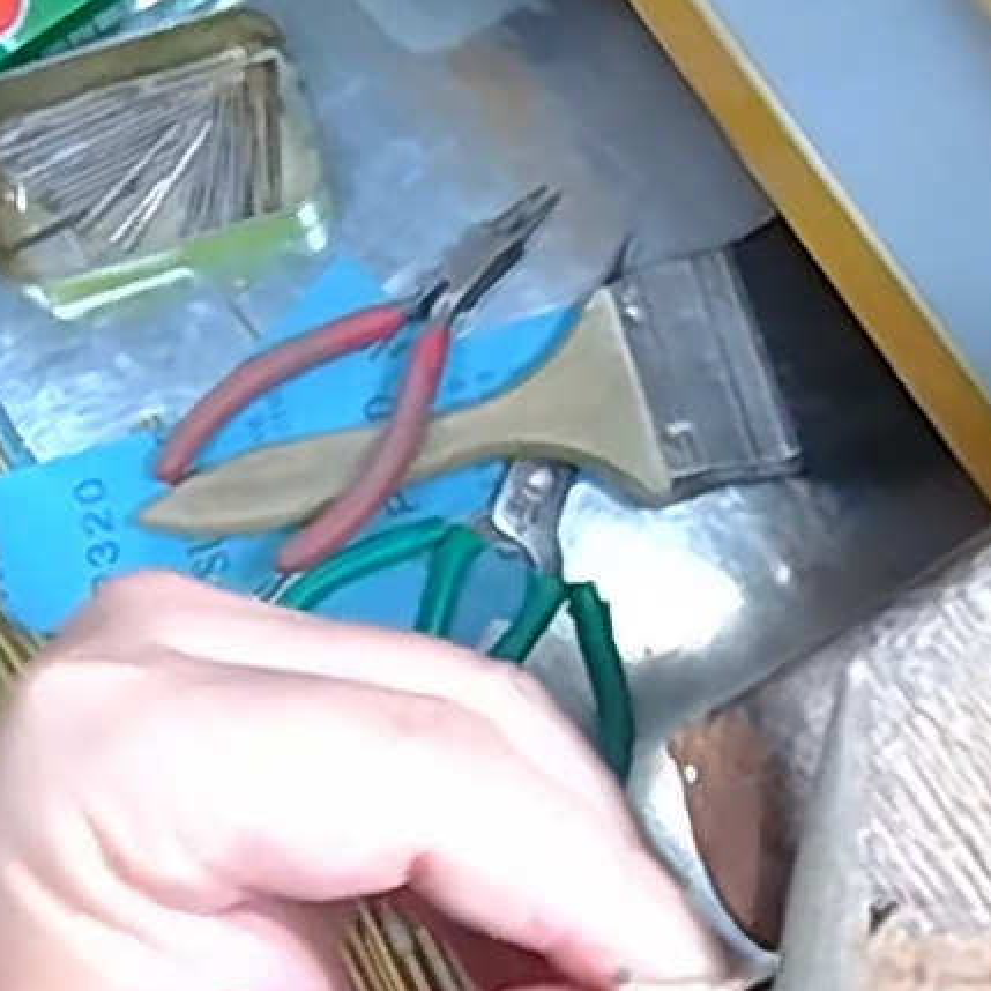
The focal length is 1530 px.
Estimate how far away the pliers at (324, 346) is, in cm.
40.5
